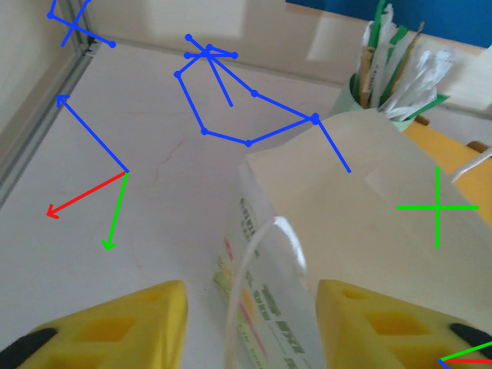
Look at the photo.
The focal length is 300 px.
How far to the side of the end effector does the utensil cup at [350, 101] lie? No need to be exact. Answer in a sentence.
It comes to 13 cm to the right.
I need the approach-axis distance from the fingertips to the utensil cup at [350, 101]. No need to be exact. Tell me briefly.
Roughly 33 cm ahead of the tips.
